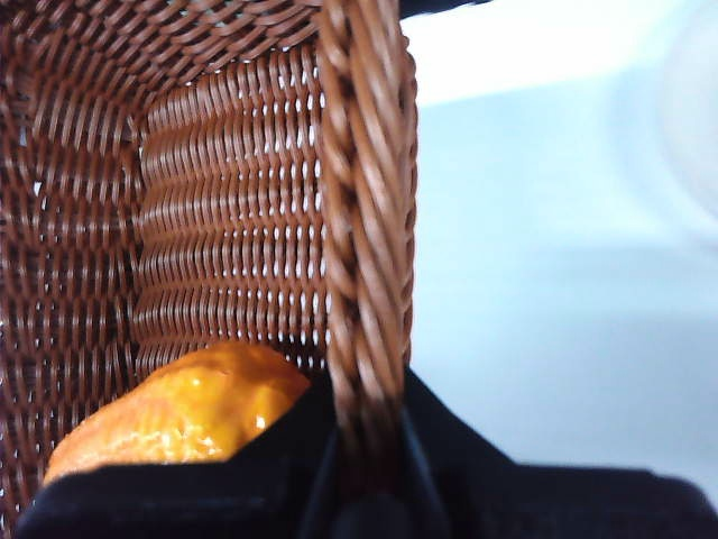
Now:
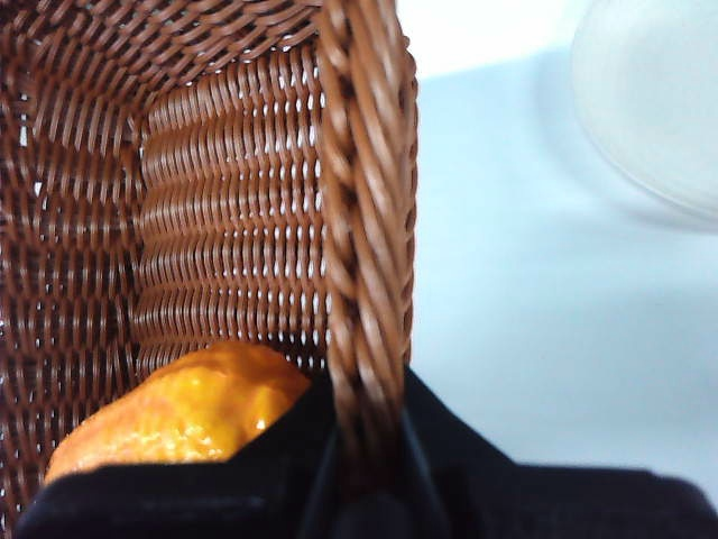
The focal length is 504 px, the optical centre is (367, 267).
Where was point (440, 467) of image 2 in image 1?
on the gripper
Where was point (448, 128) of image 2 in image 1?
[507, 144]
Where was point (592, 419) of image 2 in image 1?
[649, 454]
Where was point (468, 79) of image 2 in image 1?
[530, 95]
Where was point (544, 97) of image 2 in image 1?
[611, 119]
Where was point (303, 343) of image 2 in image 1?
moved
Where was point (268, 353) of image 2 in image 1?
moved
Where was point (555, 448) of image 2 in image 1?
hidden
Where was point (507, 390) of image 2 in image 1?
[559, 416]
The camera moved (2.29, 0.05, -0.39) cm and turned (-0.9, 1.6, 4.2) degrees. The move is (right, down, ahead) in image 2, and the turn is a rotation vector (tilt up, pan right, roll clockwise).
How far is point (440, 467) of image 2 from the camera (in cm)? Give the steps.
Match in image 1: it moves with the camera, so can't triangulate
Estimated depth: about 7.5 cm
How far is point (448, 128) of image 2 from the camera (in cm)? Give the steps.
Match in image 1: (507, 144)
Lens distortion: small
Without the rotation = (507, 144) rotated by (0.9, -1.6, -4.2) degrees = (483, 127)
Disparity in x = 483 - 448 = 35 px
Pixels from centre = 483 - 367 = 116 px
Depth = (focal length * move right - pixels from centre * move ahead) / disparity = (504 * 2.29 - 116 * (-0.39)) / 35 = (1154.16 - (-45.24)) / 35 = 1199.4 / 35 = 34.3 cm
